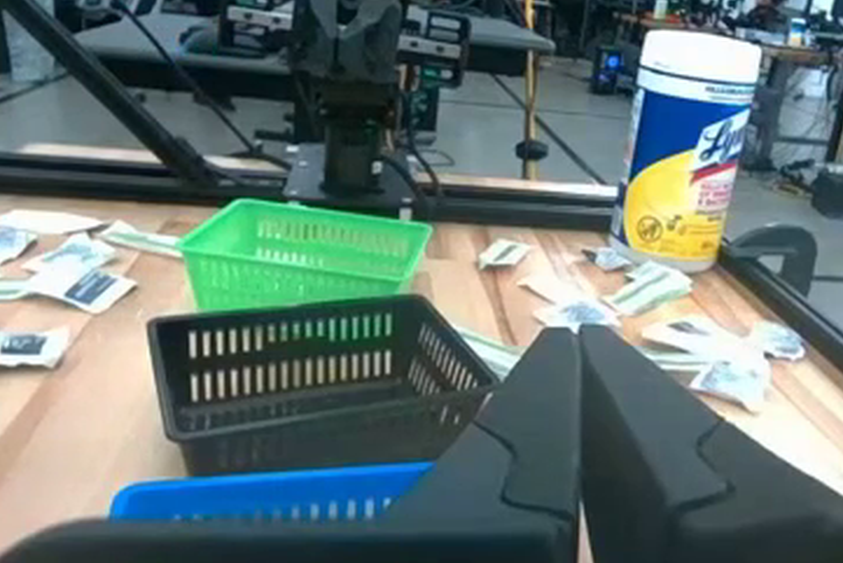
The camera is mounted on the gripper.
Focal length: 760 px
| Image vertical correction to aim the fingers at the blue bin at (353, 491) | down |
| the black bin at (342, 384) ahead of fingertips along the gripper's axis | 29 cm |
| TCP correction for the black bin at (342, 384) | left: 11 cm, down: 19 cm |
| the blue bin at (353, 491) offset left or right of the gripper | left: 7 cm |
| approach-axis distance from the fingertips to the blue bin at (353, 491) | 15 cm |
